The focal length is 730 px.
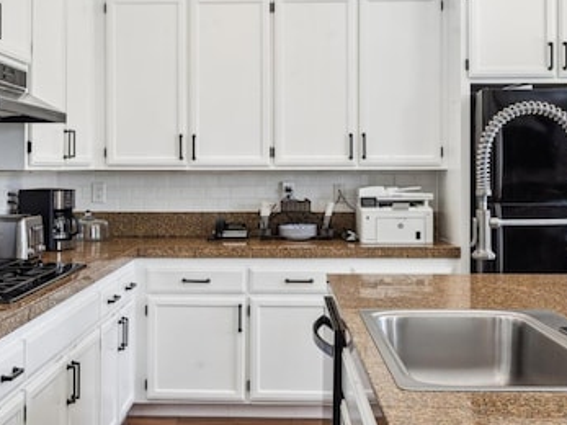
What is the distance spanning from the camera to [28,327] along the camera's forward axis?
2.18 m

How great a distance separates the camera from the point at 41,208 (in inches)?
137

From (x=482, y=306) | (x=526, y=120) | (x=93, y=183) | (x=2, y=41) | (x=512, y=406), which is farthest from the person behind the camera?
(x=93, y=183)

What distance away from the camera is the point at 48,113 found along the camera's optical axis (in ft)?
9.32

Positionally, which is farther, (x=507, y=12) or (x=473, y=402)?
(x=507, y=12)

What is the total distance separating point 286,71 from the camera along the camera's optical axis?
3960mm

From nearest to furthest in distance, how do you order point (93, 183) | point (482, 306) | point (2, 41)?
point (482, 306)
point (2, 41)
point (93, 183)

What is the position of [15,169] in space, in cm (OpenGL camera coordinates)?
(-115, 19, -308)

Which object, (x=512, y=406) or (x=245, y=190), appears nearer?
(x=512, y=406)

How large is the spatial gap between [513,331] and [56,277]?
160cm

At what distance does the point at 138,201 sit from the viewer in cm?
432

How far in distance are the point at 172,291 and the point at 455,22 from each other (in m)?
2.02

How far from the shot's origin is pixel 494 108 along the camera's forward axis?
353 cm

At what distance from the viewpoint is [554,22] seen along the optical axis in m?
3.70

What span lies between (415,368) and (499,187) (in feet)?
5.67

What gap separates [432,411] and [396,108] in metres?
2.95

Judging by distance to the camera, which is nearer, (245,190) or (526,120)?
(526,120)

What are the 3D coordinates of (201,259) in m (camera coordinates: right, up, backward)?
(-0.42, -0.24, -3.72)

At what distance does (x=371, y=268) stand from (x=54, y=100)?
5.80ft

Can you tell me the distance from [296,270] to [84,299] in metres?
1.27

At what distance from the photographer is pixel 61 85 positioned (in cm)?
341

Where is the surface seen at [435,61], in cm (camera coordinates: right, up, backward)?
(82, 82, -396)

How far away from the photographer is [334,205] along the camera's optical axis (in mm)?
4275
